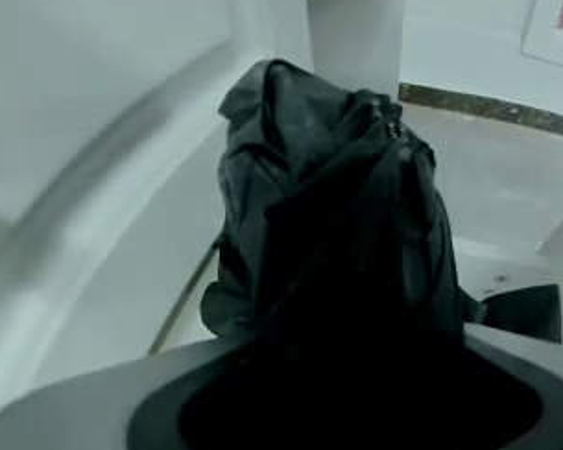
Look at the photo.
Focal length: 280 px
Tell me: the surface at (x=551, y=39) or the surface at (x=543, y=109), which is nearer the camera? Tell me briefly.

It looks like the surface at (x=551, y=39) is nearer.

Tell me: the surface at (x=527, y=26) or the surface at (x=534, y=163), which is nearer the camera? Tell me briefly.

It looks like the surface at (x=527, y=26) is nearer.

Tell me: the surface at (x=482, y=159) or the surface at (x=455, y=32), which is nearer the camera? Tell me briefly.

It looks like the surface at (x=455, y=32) is nearer.

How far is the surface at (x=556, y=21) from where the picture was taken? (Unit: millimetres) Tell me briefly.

The camera is 451 millimetres from the surface at (x=556, y=21).

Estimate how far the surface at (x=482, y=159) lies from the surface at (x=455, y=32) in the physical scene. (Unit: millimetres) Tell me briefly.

roughly 505 millimetres

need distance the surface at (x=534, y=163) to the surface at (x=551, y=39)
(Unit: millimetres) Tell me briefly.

It's about 482 millimetres.

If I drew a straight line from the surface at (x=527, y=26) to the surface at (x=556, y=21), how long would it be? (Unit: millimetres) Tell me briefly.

The distance is about 104 millimetres.

